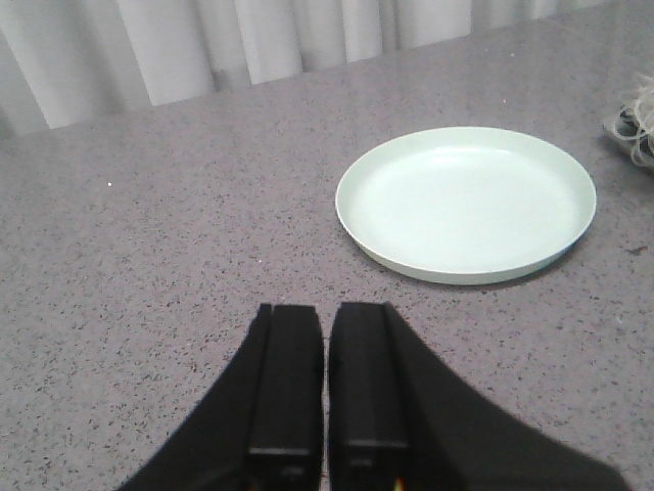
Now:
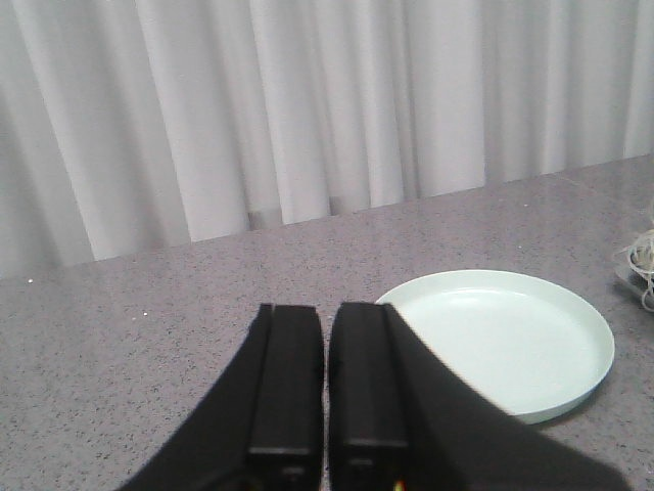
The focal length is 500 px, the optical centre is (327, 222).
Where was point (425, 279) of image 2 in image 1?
[404, 139]
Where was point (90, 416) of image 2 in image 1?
[62, 289]
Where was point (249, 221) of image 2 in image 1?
[214, 81]
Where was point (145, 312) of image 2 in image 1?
[109, 182]
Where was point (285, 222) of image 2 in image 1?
[254, 81]
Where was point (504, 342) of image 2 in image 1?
[483, 201]
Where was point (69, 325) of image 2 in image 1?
[30, 198]
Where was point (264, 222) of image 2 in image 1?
[230, 81]
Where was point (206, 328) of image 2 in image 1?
[176, 198]
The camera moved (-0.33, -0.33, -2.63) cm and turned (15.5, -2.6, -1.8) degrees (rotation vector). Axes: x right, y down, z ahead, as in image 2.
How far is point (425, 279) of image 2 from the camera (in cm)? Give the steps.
In image 1: (404, 139)
Lens distortion: small
Corrected for the turn = (404, 139) rotated by (-15.5, 2.6, 1.8) degrees = (427, 278)
Shift in x = 427 - 425 = 2 px, too small to triangulate
Estimated depth ≈ 47.0 cm
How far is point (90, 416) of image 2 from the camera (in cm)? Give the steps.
In image 1: (62, 289)
Lens distortion: small
Corrected for the turn = (62, 289) rotated by (-15.5, 2.6, 1.8) degrees = (68, 423)
Shift in x = 68 - 90 = -22 px
Pixels from centre = 68 - 327 = -259 px
Depth = (focal length × move right - pixels from centre × move ahead) / shift = (500 × (-0.33) - (-259) × (-2.63)) / (-22) = (-165 - 681.17) / (-22) = -846.17 / (-22) = 38.5 cm
